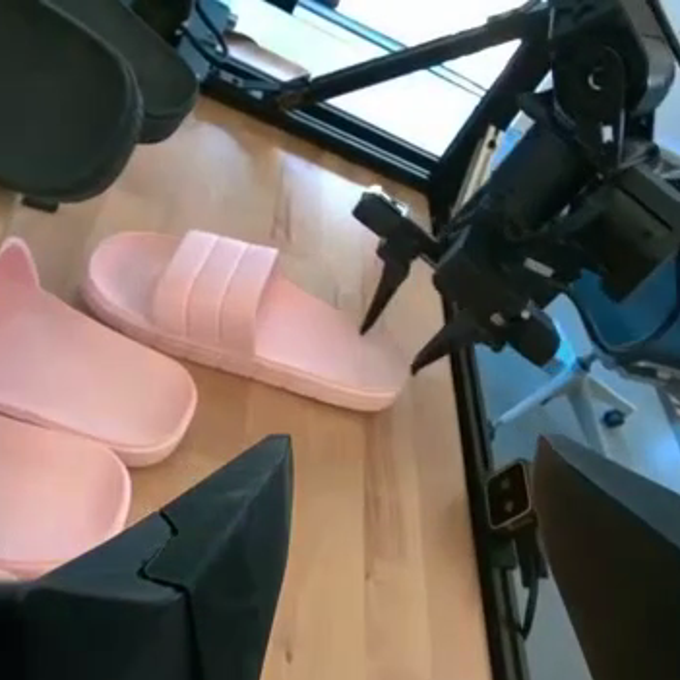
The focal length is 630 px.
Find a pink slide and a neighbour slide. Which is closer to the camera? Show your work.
Pink slide: pixel (190, 291), depth ≈ 43.3 cm
Neighbour slide: pixel (10, 494), depth ≈ 32.1 cm
Comparison: 32.1 < 43.3
Closer: neighbour slide
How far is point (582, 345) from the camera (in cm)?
191.6
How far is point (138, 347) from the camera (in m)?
0.42
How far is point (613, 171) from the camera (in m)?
0.39
